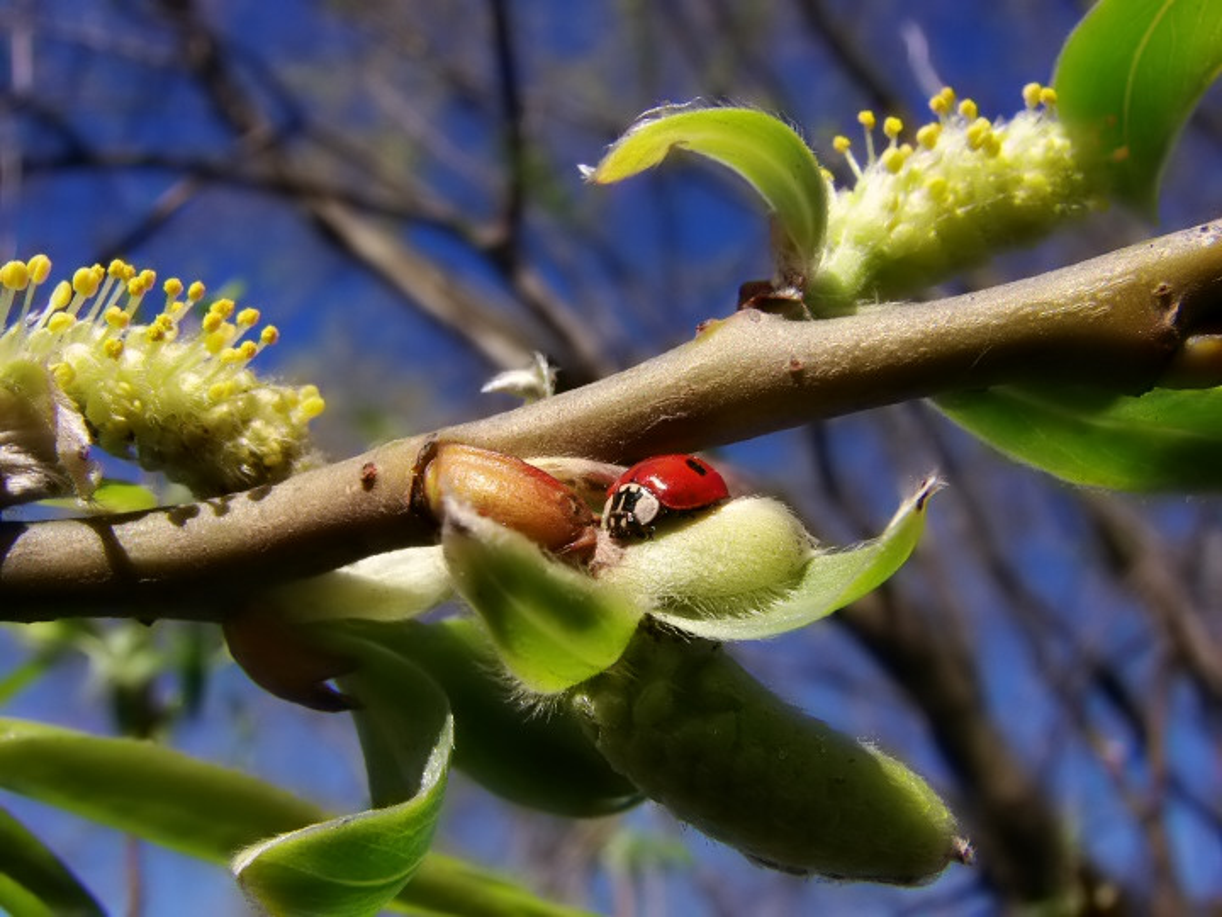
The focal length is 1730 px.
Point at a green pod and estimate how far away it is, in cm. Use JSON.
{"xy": [761, 768], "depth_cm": 6.7}
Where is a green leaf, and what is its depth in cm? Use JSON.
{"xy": [503, 720], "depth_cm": 7.8}
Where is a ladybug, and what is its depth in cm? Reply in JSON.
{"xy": [661, 493], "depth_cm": 6.8}
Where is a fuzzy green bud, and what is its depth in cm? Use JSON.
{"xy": [713, 559], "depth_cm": 6.8}
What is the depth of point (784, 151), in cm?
7.6
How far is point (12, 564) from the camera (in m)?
0.072
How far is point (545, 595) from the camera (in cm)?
6.2
